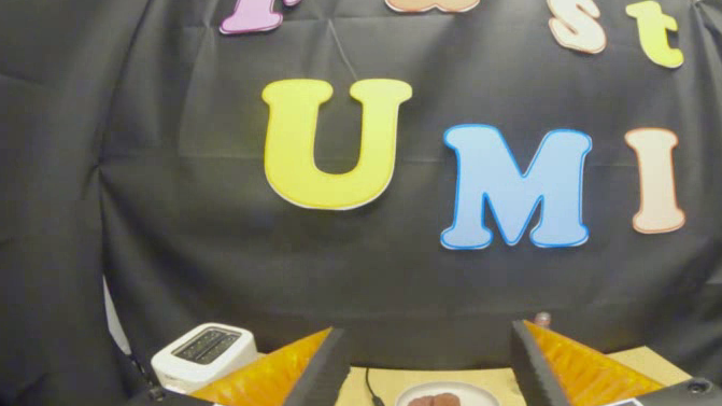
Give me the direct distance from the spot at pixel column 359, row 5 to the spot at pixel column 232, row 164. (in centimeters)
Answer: I'd say 52.6 centimeters.
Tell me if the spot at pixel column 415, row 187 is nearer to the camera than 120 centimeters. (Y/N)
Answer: Y
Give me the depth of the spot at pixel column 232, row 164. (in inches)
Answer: Looks like 29.5 inches.
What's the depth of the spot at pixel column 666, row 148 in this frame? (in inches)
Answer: Its depth is about 24.5 inches.
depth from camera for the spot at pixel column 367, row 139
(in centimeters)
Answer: About 70.4 centimeters.
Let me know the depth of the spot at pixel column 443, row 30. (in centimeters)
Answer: Estimated at 68.9 centimeters.
